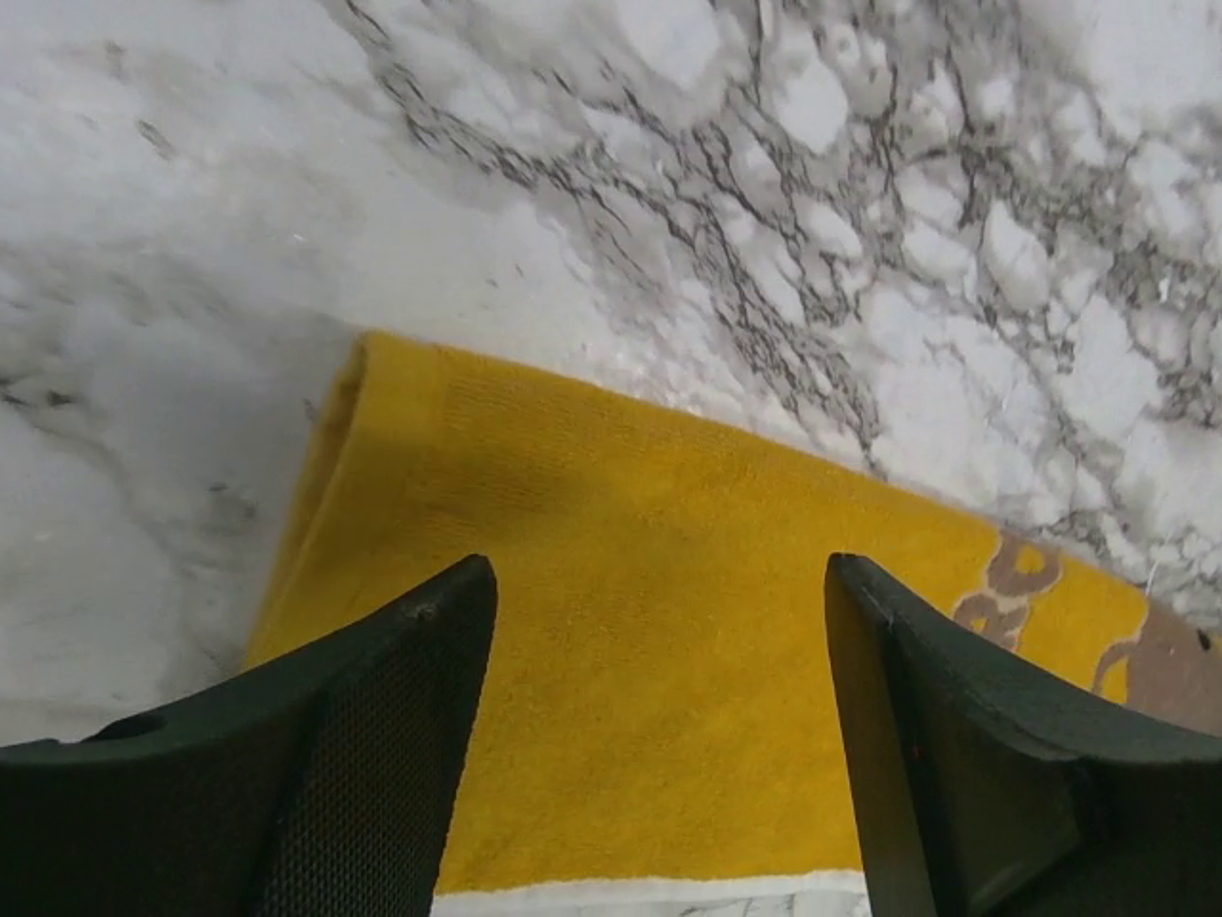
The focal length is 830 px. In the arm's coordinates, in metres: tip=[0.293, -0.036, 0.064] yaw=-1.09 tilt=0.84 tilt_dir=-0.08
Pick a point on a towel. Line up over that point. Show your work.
Towel: at (653, 778)
Spot straight below the gripper: (559, 516)
Offset right in the picture: about 0.026 m
Offset up in the picture: about -0.076 m
Picture right, in the arm's axes = (cos(yaw), sin(yaw)) = (cos(-1.09), sin(-1.09)) = (0.462, -0.887)
Picture up, in the arm's axes = (-sin(yaw), cos(yaw)) = (0.887, 0.462)
Move = offset right * picture right + offset up * picture up = 0.026 * (0.462, -0.887) + (-0.076) * (0.887, 0.462) = (-0.055, -0.058) m
New position = tip + move = (0.293, -0.036) + (-0.055, -0.058) = (0.238, -0.094) m
Length of the move = sqrt((-0.055)^2 + (-0.058)^2) = 0.080 m
Lined up to begin with (within 0.02 m)? 0.080 >= 0.02, so no
